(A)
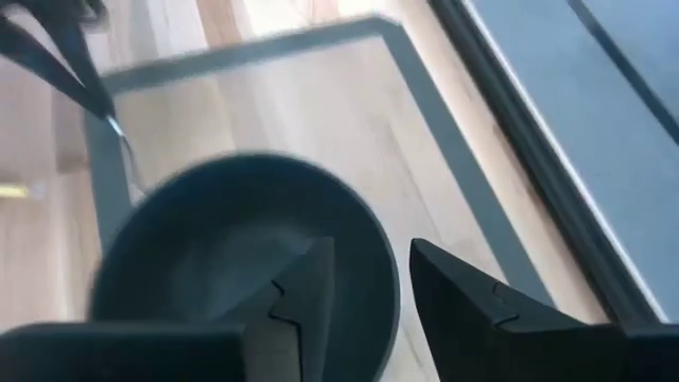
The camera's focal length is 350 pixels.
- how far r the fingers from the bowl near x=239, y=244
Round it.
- 13 centimeters.
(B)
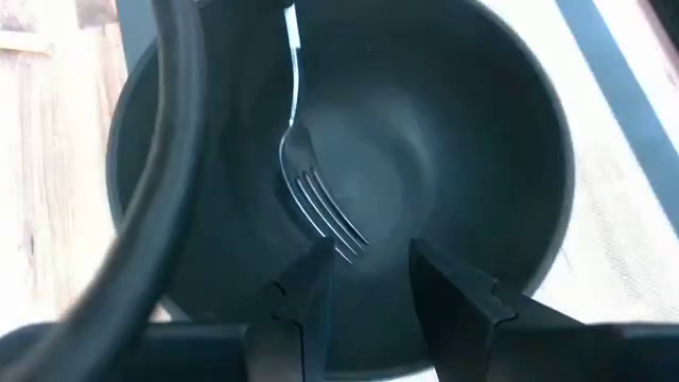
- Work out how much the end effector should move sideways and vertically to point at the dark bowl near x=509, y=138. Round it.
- 6 centimeters to the right, 3 centimeters up.
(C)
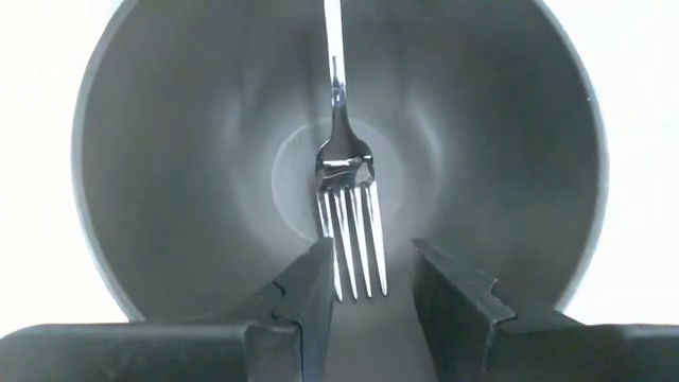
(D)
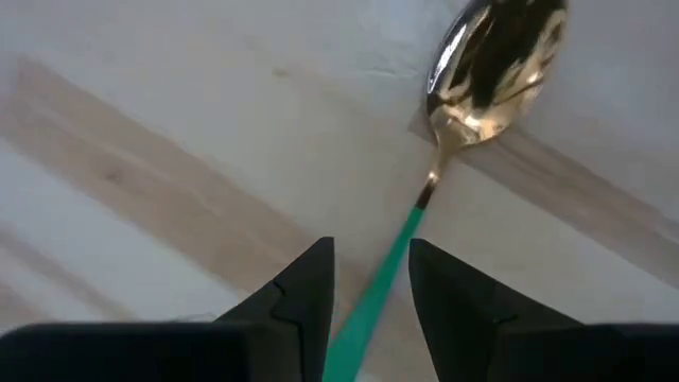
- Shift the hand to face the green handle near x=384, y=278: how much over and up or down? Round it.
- 1 centimeter to the right, 2 centimeters down.
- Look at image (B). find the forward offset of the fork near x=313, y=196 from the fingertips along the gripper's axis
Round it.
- 7 centimeters.
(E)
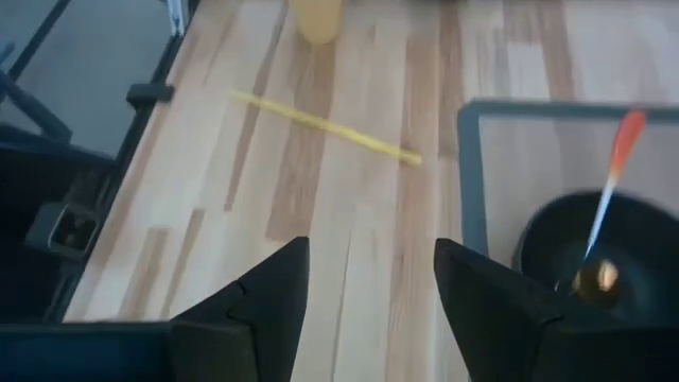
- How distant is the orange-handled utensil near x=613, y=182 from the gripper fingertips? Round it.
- 27 centimeters.
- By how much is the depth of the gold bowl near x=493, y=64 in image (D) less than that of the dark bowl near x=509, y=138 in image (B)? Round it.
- 3 centimeters.
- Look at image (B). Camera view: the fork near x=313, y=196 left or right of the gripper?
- Left.
